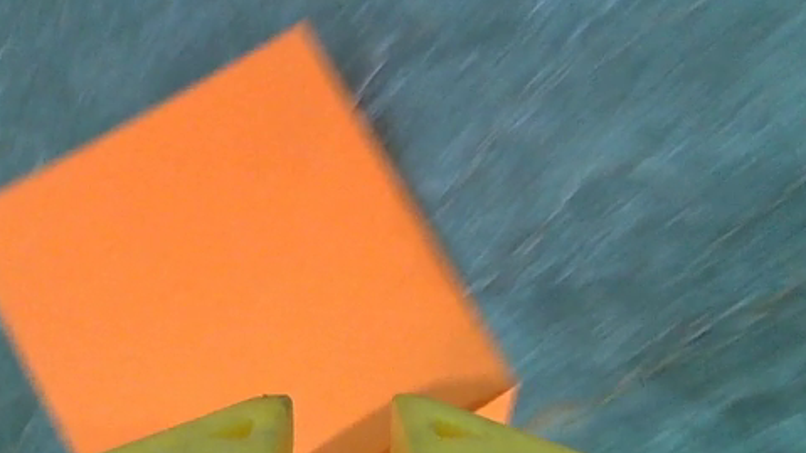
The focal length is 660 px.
What is the depth gap between the gripper fingertips and the paper seen at x=219, y=270, along the approach direction only? (Unit: metres) Tell me briefly.
Estimated 0.063 meters.
Must the end effector translate rightward to align with the paper seen at x=219, y=270? (yes/no)
no
